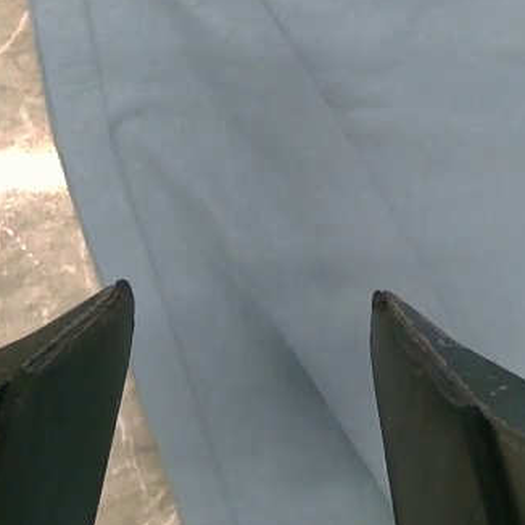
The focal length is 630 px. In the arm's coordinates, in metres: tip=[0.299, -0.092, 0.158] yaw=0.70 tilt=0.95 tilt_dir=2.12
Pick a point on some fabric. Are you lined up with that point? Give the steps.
Fabric: at (475, 82)
Going straight down, the gripper lands at: (198, 281)
Offset right in the picture ≈ 0.138 m
Offset up in the picture ≈ 0.101 m
Picture right, in the arm's axes = (cos(yaw), sin(yaw)) = (cos(0.70), sin(0.70)) = (0.765, 0.644)
Picture up, in the arm's axes = (-sin(yaw), cos(yaw)) = (-0.644, 0.765)
Move = offset right * picture right + offset up * picture up = 0.138 * (0.765, 0.644) + 0.101 * (-0.644, 0.765) = (0.041, 0.166) m
Target = tip + move = (0.299, -0.092) + (0.041, 0.166) = (0.340, 0.074) m
Length of the move = sqrt(0.041^2 + 0.166^2) = 0.171 m
Lined up (within 0.02 m)? 0.171 >= 0.02, so no
